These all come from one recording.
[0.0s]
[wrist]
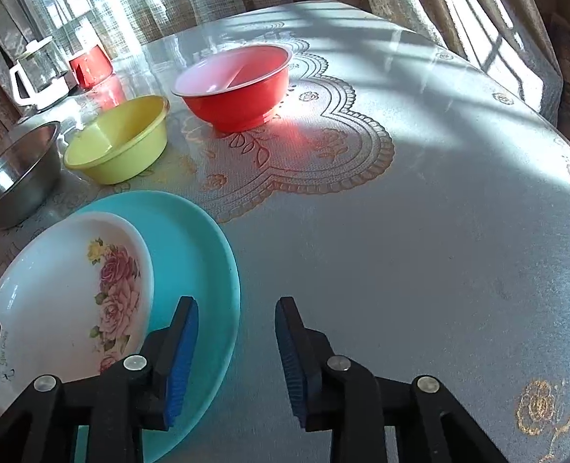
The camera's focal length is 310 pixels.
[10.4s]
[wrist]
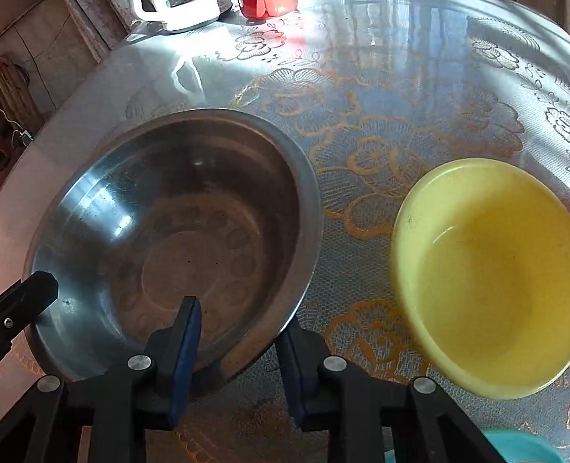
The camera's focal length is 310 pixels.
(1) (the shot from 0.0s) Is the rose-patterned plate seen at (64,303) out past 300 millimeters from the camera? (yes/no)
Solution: no
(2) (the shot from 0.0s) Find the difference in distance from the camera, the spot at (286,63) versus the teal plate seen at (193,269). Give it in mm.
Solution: 60 millimeters
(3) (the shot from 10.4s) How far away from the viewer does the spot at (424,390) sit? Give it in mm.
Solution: 70 millimeters
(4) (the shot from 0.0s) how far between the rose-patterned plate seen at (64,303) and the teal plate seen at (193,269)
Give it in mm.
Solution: 100 millimeters
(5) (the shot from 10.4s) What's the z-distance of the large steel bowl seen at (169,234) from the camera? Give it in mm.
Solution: 183 millimeters
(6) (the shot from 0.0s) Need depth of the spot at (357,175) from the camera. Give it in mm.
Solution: 205 millimeters
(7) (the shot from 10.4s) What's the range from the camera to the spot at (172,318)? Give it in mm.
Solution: 156 millimeters
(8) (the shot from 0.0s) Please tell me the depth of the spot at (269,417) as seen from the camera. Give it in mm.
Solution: 119 millimeters
